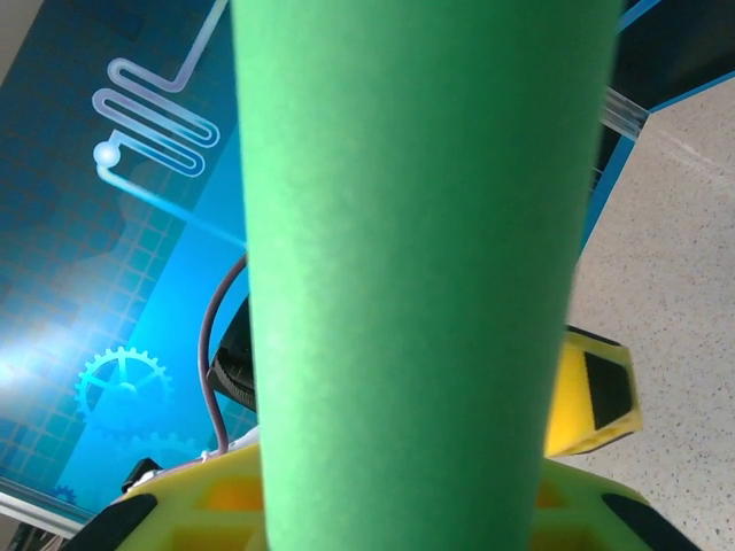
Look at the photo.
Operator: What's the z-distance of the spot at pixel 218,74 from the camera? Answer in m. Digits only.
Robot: 0.698
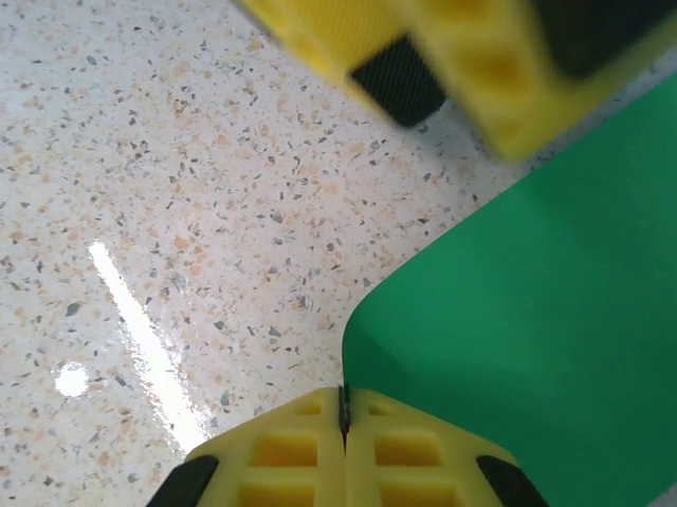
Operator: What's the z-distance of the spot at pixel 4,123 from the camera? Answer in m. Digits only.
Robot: 0.146
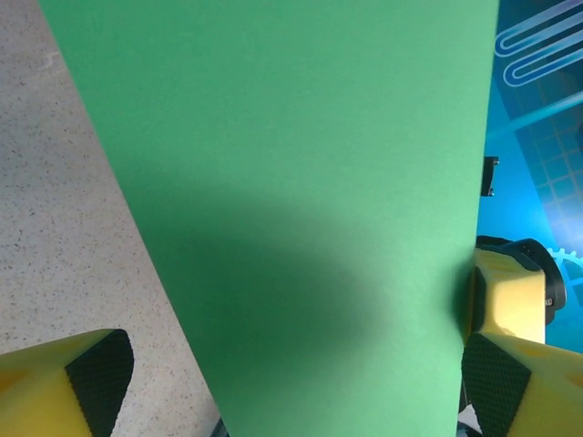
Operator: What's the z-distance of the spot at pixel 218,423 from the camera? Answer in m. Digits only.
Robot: 0.515
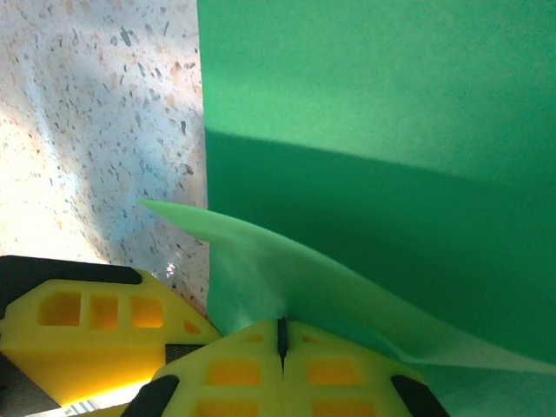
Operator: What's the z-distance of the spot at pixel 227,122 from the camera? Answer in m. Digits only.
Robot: 0.080
